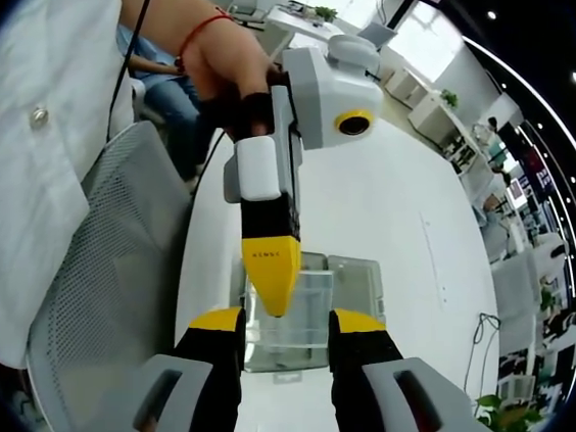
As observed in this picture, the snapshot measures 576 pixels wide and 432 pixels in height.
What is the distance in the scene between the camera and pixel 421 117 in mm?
2909

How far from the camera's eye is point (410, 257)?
43.6 centimetres

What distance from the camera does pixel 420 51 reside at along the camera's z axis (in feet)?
10.147

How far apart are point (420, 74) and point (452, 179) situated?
4.686 m

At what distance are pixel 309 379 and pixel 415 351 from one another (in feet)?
0.809

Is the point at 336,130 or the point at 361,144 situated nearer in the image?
the point at 336,130

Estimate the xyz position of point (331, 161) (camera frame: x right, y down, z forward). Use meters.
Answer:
(0.100, -0.125, 0.481)

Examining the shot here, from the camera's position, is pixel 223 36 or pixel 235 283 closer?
pixel 223 36

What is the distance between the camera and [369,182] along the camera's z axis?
502 mm

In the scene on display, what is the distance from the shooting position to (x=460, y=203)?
2.465ft

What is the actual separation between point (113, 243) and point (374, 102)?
25.6 centimetres

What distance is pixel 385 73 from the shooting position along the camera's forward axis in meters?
3.722

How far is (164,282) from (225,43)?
276mm

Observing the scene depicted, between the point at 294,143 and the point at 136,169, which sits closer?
the point at 294,143

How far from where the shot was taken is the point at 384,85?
380.4 centimetres

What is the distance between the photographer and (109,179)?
0.497 ft

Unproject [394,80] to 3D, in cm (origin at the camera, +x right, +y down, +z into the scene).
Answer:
(225.3, -285.9, 349.3)
